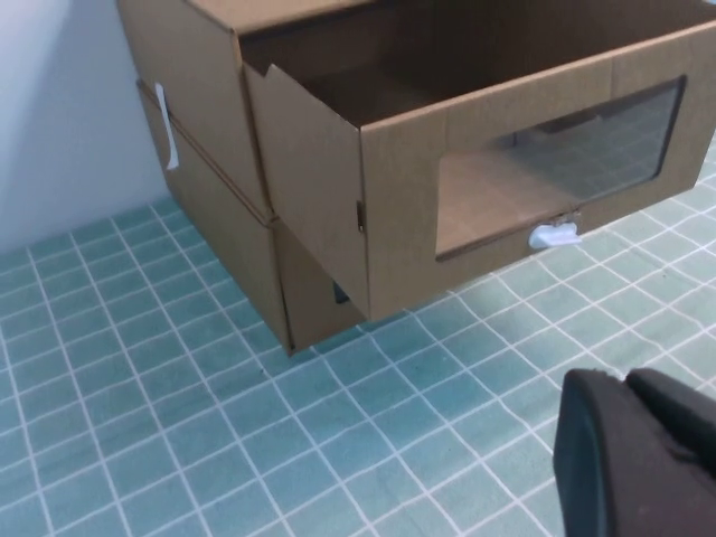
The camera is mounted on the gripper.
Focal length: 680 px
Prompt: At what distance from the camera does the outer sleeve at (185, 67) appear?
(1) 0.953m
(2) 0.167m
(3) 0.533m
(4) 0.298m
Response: 3

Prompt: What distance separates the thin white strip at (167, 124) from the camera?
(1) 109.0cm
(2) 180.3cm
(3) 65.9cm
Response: 3

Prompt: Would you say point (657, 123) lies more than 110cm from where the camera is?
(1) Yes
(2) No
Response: 2

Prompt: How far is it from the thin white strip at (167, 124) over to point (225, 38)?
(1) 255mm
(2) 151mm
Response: 1

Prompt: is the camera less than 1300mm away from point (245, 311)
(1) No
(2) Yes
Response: 2

